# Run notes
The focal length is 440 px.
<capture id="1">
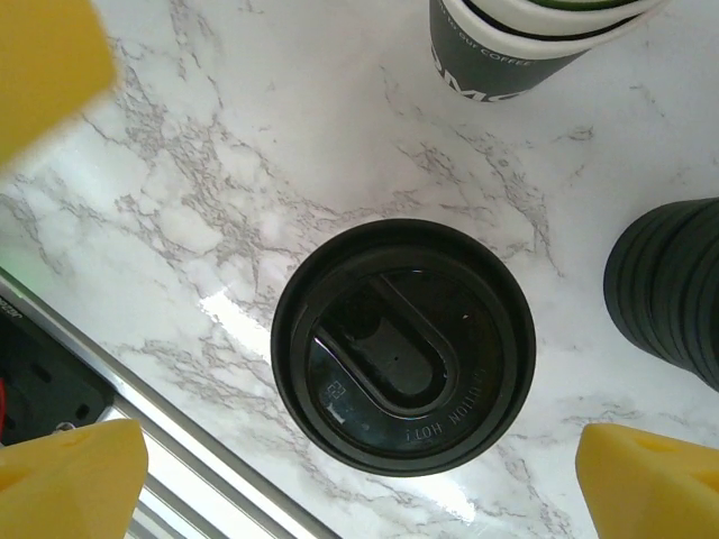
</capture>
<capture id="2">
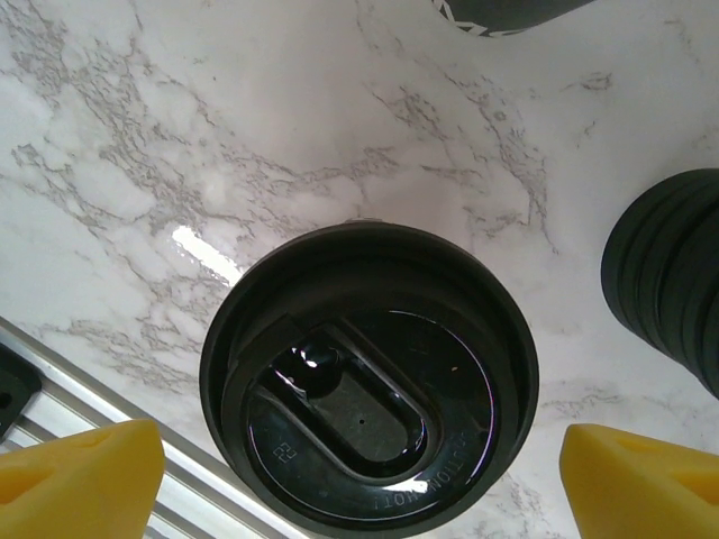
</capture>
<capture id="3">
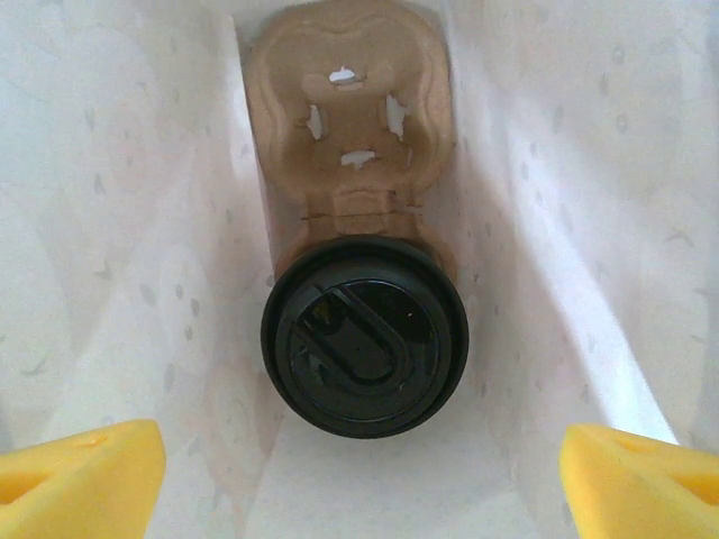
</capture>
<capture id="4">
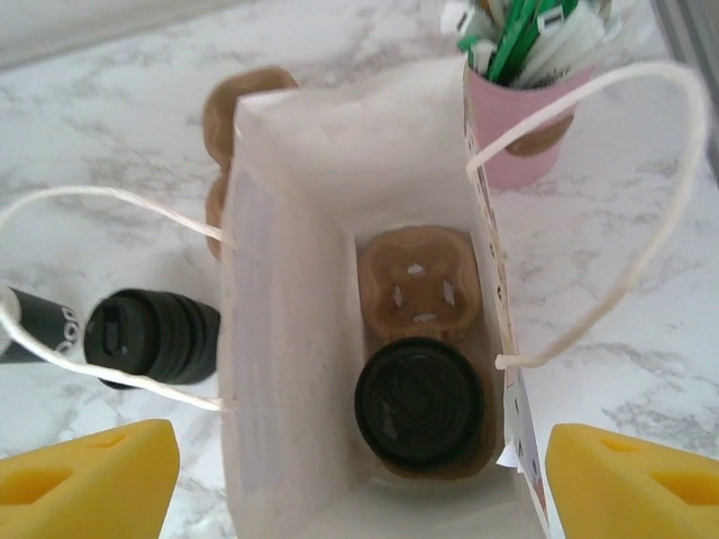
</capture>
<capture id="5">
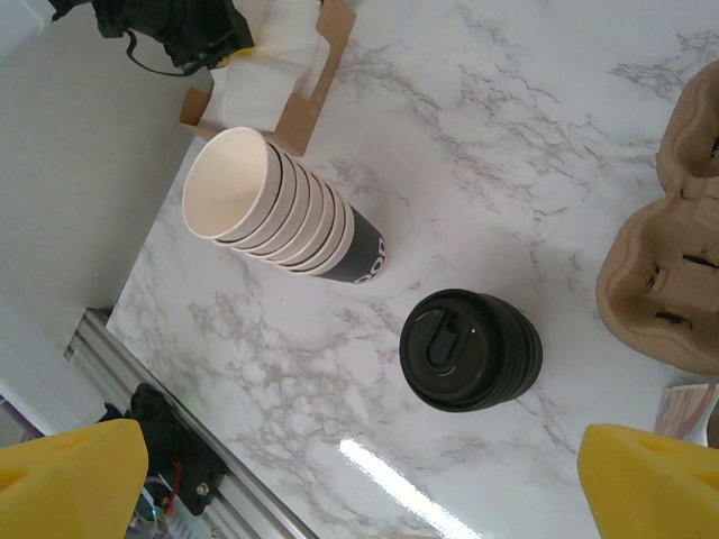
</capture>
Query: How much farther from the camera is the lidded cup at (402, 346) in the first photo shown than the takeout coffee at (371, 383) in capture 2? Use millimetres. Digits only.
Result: 34
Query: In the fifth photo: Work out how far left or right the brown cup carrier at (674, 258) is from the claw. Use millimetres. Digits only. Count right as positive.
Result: 227
